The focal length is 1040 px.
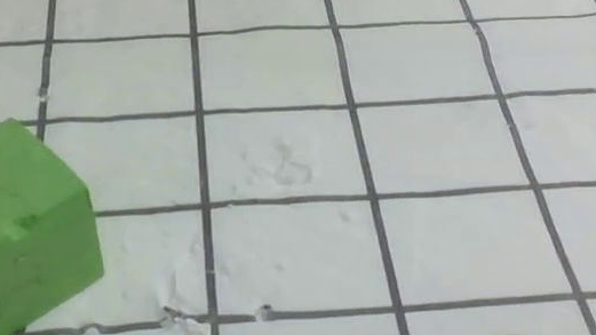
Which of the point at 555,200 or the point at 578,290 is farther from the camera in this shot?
the point at 555,200

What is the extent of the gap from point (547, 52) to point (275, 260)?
128 mm

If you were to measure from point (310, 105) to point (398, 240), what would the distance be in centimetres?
6.0

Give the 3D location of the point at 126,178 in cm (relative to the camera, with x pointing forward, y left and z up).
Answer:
(29.6, 4.9, -0.3)

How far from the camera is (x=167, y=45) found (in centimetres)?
34.1

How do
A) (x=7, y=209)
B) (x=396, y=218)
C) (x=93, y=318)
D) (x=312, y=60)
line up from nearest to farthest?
1. (x=7, y=209)
2. (x=93, y=318)
3. (x=396, y=218)
4. (x=312, y=60)

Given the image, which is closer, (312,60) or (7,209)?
(7,209)

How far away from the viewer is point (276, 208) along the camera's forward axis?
0.951 feet

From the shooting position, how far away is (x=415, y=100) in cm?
32.5

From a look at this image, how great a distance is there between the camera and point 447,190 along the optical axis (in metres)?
0.297

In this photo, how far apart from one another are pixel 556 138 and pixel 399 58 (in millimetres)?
58

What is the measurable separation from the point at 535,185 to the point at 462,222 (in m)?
0.027

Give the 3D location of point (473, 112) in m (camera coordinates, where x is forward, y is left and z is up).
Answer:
(0.322, -0.054, 0.017)

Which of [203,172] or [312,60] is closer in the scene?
[203,172]

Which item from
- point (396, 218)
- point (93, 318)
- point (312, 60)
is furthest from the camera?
point (312, 60)

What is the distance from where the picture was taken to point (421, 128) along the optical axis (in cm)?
31.6

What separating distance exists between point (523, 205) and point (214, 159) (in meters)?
0.090

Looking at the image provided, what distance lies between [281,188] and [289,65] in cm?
5.6

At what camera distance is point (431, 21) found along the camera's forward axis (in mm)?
355

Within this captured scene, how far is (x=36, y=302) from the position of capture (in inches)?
10.05

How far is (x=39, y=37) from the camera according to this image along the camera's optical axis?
0.342 metres

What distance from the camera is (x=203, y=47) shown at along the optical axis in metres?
0.342

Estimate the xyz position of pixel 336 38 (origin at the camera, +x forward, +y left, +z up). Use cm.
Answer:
(34.7, -1.3, 4.3)
